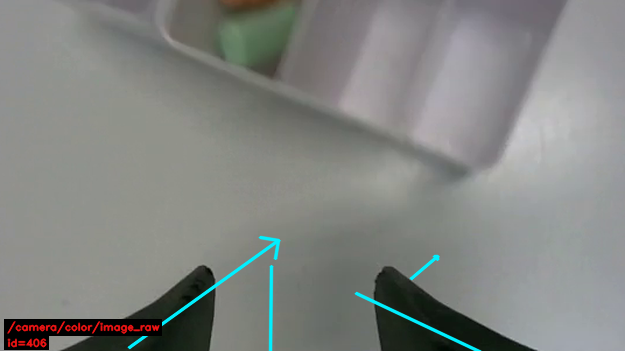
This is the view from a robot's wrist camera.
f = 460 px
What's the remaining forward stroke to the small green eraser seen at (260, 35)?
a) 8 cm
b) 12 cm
b
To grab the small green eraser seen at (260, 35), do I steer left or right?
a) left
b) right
a
